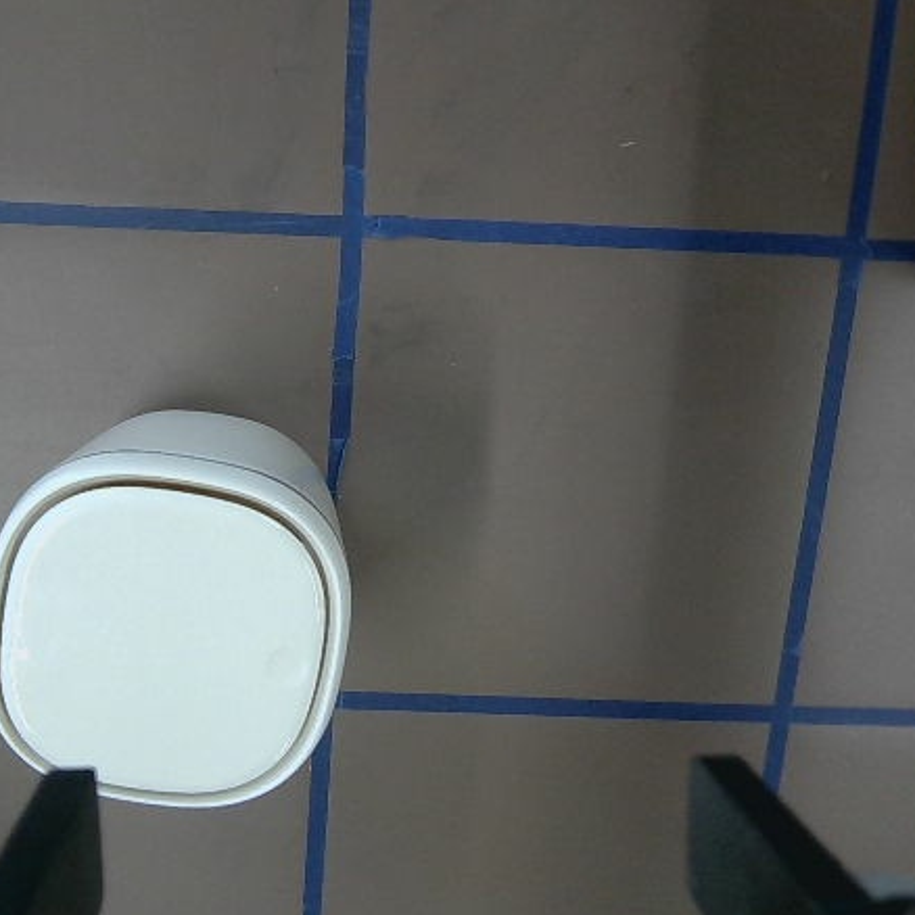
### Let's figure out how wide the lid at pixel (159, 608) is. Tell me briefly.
To fit around the lid at pixel (159, 608), the fingers should spread 11.5 cm.

